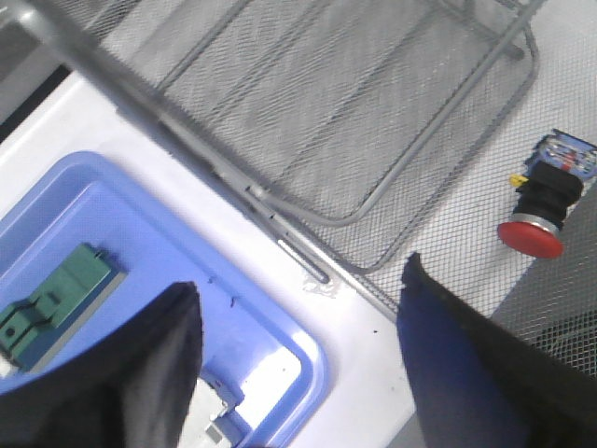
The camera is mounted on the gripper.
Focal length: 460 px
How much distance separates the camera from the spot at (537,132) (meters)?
About 0.415 m

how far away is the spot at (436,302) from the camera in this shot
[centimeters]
About 9.8 cm

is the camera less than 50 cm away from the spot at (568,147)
Yes

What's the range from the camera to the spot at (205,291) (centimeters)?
About 41.8 cm

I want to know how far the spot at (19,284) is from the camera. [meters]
About 0.448 m

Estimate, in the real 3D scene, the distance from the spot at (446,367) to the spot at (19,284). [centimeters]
About 46.9 cm

